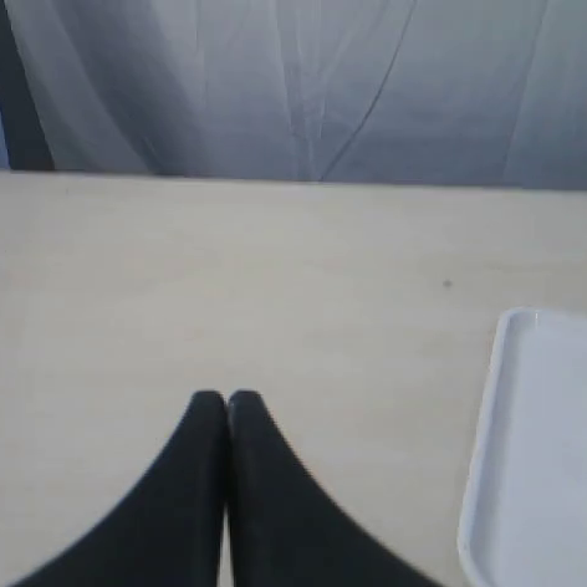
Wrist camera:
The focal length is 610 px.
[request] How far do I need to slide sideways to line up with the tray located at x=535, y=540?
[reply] 15.5 centimeters right
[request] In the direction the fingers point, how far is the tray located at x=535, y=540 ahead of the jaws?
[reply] 14.2 centimeters
